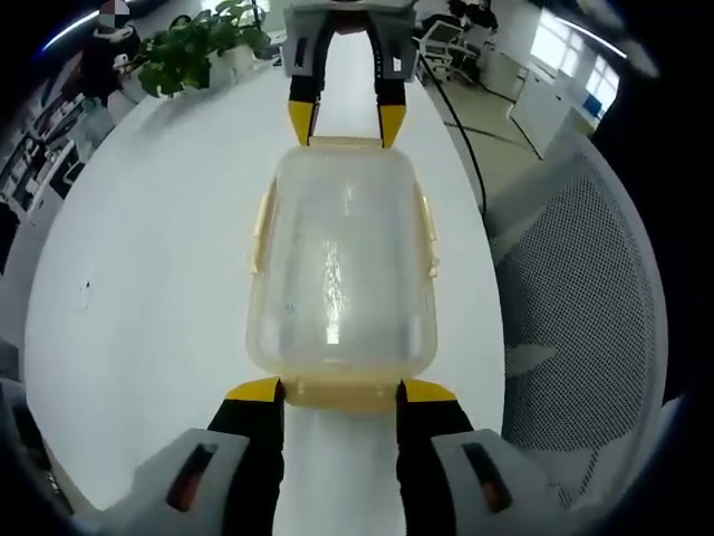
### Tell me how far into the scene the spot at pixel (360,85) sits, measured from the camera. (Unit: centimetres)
39.9cm.

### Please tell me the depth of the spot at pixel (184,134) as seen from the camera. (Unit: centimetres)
34.4cm.

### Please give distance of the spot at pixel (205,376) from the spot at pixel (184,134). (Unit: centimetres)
47.1cm.

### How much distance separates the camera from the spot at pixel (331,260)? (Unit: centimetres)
17.2cm.

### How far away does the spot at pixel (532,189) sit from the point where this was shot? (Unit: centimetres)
20.0cm.

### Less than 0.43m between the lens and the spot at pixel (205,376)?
Yes.

